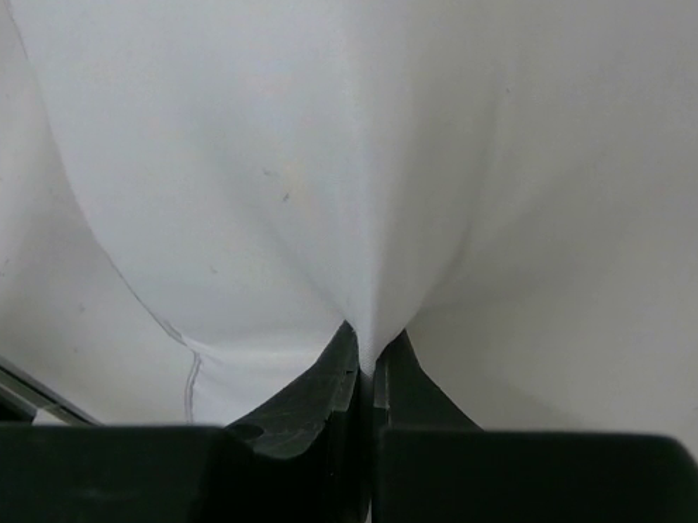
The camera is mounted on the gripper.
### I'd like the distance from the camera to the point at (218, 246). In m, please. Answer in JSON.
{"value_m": 0.185}

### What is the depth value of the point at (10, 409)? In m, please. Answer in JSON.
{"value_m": 0.555}

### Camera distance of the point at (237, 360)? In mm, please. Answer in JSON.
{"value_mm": 194}

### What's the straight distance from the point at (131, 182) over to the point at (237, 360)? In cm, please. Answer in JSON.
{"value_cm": 7.1}

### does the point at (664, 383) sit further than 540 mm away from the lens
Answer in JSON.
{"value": false}

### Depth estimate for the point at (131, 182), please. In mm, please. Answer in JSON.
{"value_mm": 196}

